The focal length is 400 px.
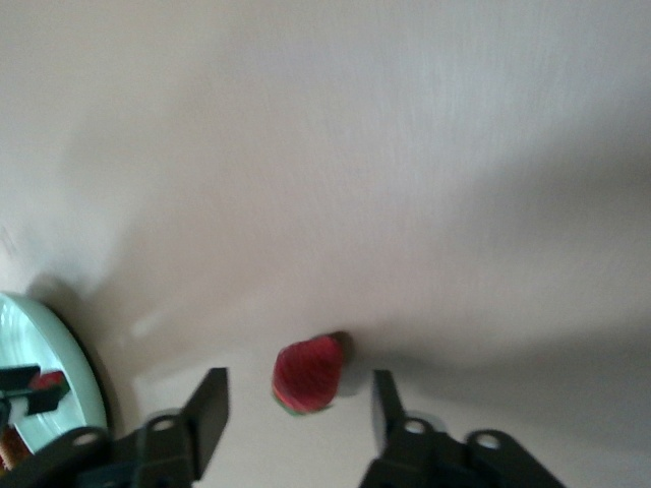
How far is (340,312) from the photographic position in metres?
0.183

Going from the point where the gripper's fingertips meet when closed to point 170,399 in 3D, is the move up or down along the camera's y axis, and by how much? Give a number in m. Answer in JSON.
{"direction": "down", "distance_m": 0.052}

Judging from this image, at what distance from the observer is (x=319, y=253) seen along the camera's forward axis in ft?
0.593

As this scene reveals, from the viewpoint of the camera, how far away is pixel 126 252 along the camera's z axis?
27.0cm

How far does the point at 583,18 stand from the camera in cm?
11.1

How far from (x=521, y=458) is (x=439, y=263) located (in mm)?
71

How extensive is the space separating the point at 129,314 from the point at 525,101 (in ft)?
0.923

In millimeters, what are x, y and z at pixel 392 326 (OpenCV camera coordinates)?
(28, 35, 169)

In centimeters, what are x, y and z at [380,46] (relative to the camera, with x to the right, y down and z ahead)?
(1.9, -7.3, 14.4)

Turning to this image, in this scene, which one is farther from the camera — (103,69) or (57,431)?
(57,431)

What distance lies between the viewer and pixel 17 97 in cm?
29.8

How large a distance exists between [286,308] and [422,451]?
0.111 meters

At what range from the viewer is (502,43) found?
0.123m

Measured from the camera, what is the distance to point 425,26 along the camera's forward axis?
0.134 m

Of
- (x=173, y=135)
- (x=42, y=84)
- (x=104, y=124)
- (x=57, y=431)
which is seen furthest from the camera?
(x=57, y=431)

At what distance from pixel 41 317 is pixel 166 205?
200 mm

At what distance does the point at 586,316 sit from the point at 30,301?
426mm

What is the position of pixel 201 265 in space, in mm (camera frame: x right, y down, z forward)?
(-73, 12, 229)

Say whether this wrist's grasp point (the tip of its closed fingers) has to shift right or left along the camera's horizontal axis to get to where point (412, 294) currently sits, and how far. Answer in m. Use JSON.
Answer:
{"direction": "right", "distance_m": 0.045}

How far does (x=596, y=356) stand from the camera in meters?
0.130

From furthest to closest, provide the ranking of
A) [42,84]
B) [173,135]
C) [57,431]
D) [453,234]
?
[57,431] → [42,84] → [173,135] → [453,234]

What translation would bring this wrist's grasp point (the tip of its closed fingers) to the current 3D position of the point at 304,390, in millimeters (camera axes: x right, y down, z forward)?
(1, -1, -4)

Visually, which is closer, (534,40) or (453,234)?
(534,40)

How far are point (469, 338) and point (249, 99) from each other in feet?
0.463

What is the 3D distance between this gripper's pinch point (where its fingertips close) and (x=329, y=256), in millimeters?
58

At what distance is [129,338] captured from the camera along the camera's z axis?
296mm
